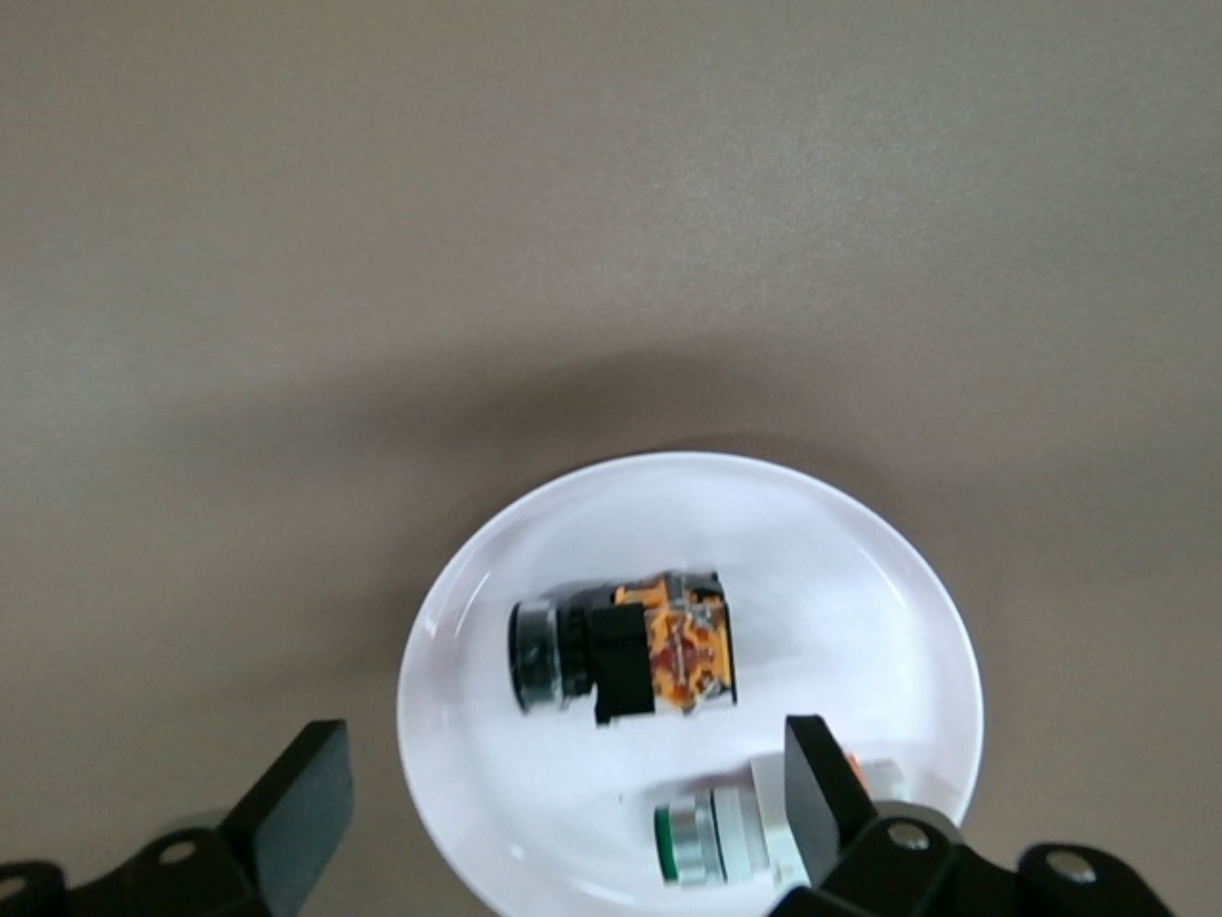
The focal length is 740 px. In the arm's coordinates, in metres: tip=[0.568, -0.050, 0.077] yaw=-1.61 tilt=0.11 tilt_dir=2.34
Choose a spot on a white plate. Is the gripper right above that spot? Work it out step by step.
White plate: pixel (537, 803)
Spot straight below the gripper: (592, 621)
Gap right in the picture ~ -0.023 m
Gap up in the picture ~ -0.078 m
Picture right, in the arm's axes = (cos(yaw), sin(yaw)) = (cos(-1.61), sin(-1.61)) = (-0.039, -0.999)
Picture up, in the arm's axes = (-sin(yaw), cos(yaw)) = (0.999, -0.039)
Move = gap right * picture right + gap up * picture up = -0.023 * (-0.039, -0.999) + (-0.078) * (0.999, -0.039) = (-0.077, 0.026) m
Goal = tip + move = (0.568, -0.050) + (-0.077, 0.026) = (0.491, -0.024) m
Length of the move = sqrt((-0.077)**2 + 0.026**2) = 0.081 m
Lined up (within 0.02 m)? 0.081 >= 0.02, so no
